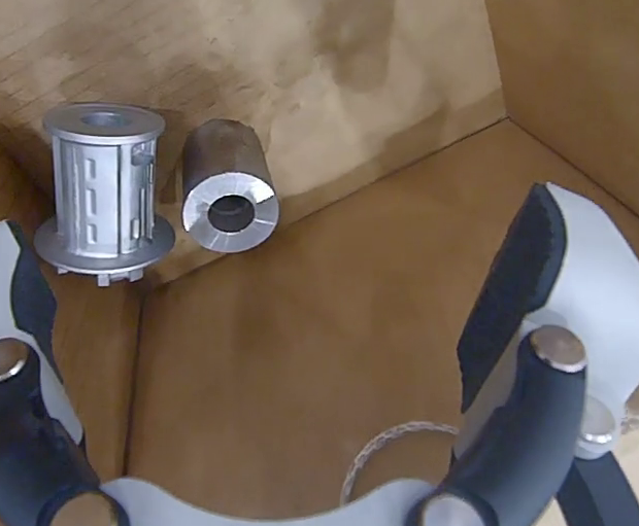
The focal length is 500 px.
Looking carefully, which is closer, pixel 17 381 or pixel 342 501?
pixel 17 381

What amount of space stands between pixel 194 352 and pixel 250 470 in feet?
0.210

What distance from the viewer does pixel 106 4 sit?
0.579ft

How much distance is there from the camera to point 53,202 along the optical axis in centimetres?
23.2

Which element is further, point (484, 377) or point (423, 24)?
point (423, 24)

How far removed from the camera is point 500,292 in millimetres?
95

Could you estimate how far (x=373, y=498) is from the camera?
68mm

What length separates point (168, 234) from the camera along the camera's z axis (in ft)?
0.716

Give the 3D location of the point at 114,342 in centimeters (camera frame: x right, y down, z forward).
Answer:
(-9.4, 3.7, 23.8)

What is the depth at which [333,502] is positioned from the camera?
174mm

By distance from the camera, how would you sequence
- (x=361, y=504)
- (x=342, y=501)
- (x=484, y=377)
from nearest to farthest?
1. (x=361, y=504)
2. (x=484, y=377)
3. (x=342, y=501)

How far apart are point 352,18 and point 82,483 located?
7.53 inches

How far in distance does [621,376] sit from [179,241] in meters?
0.215

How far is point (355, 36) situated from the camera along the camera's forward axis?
0.206 metres

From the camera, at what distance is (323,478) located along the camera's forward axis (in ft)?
0.588

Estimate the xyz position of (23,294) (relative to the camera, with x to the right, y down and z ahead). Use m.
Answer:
(-0.057, 0.007, 0.096)

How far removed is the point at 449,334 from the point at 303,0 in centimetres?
14.3

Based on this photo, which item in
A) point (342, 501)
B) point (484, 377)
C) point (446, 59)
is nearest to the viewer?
point (484, 377)

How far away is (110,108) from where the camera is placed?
7.82 inches

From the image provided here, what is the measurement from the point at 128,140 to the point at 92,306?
0.091 meters

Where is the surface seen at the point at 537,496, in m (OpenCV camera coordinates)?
(0.027, 0.029, 0.069)

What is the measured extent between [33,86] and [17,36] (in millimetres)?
22
